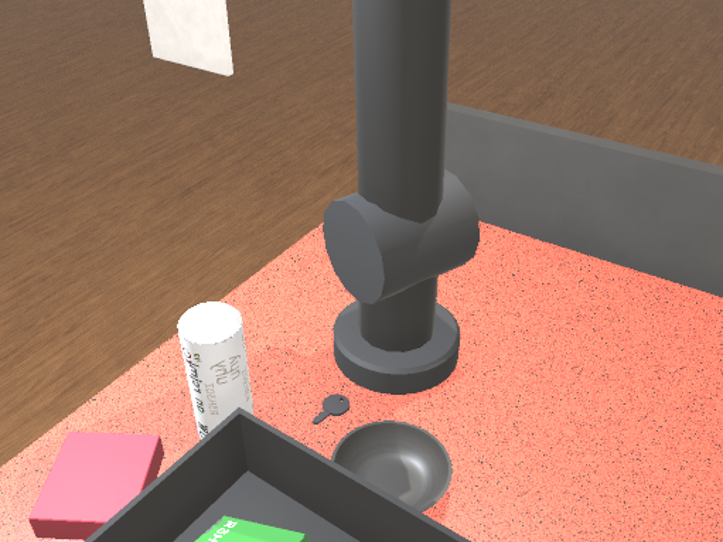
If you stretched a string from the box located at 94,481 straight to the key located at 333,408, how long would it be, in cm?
22.4 centimetres
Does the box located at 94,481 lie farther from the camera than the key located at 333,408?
no
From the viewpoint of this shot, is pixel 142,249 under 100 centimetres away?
no
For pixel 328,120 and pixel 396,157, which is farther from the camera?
pixel 328,120
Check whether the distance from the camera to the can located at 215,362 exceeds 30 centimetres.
yes
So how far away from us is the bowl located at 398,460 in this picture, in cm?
64.9 centimetres
